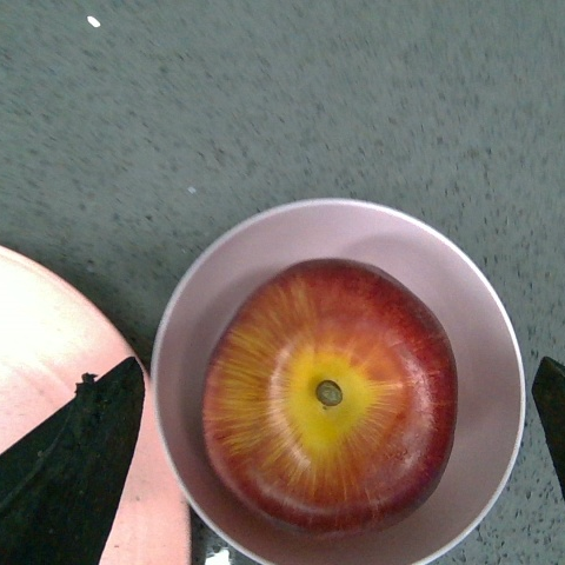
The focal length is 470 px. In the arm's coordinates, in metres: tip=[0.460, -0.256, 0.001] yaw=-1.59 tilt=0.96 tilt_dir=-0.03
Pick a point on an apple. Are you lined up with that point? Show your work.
Apple: pixel (328, 394)
Going straight down, the gripper lands at: (324, 395)
Error right in the image: about 0.001 m
Error up in the image: about 0.000 m
Image right, in the arm's axes = (cos(yaw), sin(yaw)) = (cos(-1.59), sin(-1.59)) = (-0.019, -1.000)
Image up, in the arm's axes = (-sin(yaw), cos(yaw)) = (1.000, -0.019)
Move = error right * image right + error up * image up = 0.001 * (-0.019, -1.000) + 0.000 * (1.000, -0.019) = (0.000, -0.001) m
Target = tip + move = (0.460, -0.256) + (0.000, -0.001) = (0.460, -0.257) m
Distance to move = sqrt(0.000^2 + (-0.001)^2) = 0.001 m
Lined up (within 0.02 m)? 0.001 < 0.02, so yes
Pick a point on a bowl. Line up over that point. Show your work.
Bowl: pixel (466, 318)
Going straight down, the gripper lands at: (324, 395)
Error right in the image: about 0.053 m
Error up in the image: about 0.034 m
Image right, in the arm's axes = (cos(yaw), sin(yaw)) = (cos(-1.59), sin(-1.59)) = (-0.019, -1.000)
Image up, in the arm's axes = (-sin(yaw), cos(yaw)) = (1.000, -0.019)
Move = error right * image right + error up * image up = 0.053 * (-0.019, -1.000) + 0.034 * (1.000, -0.019) = (0.033, -0.054) m
Target = tip + move = (0.460, -0.256) + (0.033, -0.054) = (0.493, -0.310) m
Distance to move = sqrt(0.033^2 + (-0.054)^2) = 0.063 m
Lined up to begin with (within 0.02 m)? 0.063 >= 0.02, so no
